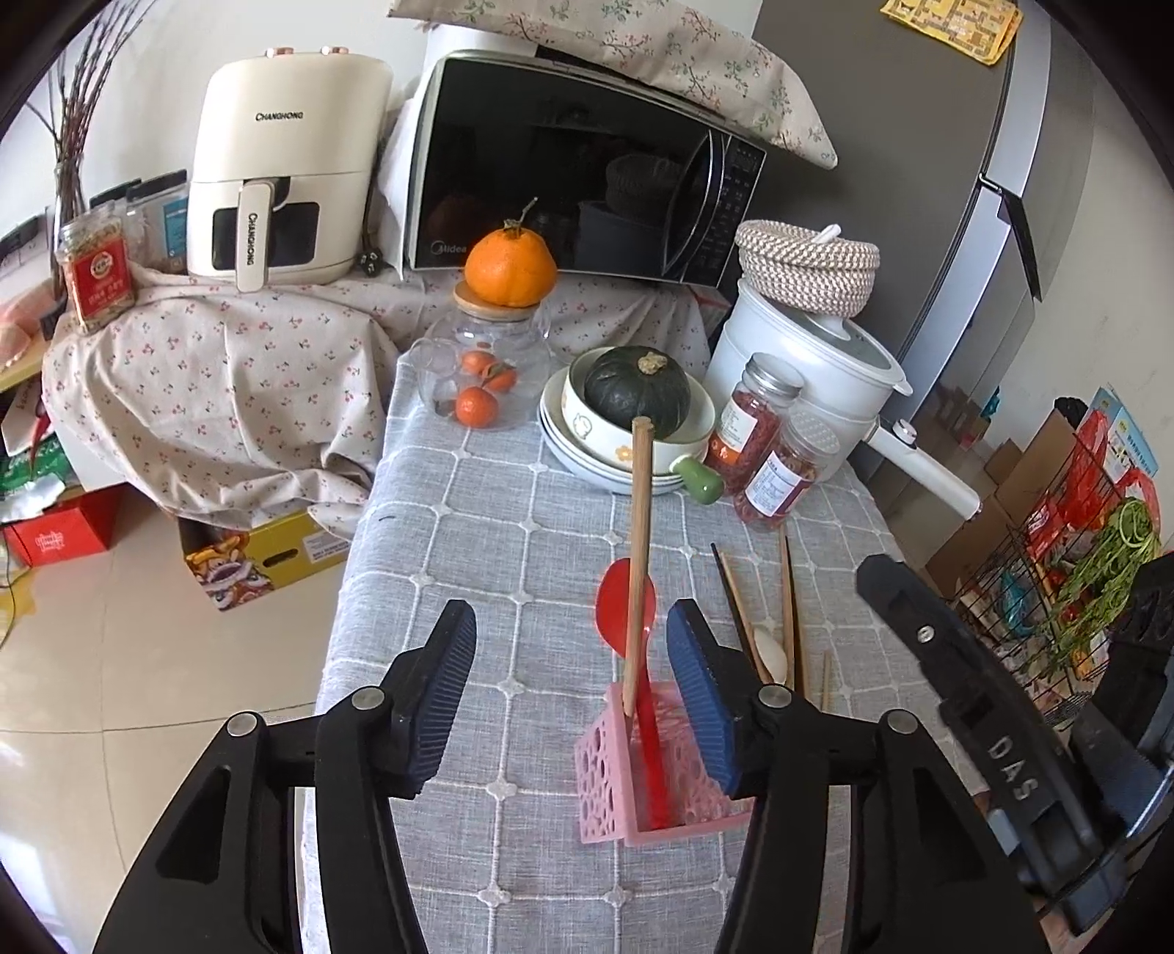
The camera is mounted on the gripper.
[request] Let me know whether the dark squash exceeds 5.2cm in width.
[reply] Yes.
[request] Let me check the distance from the dark squash located at (629, 382) to the microwave located at (642, 183). Round it.
[reply] 30cm or so.
[request] I'm trying to figure out if the microwave or the dark squash is closer to the camera. Which?
[reply] It's the dark squash.
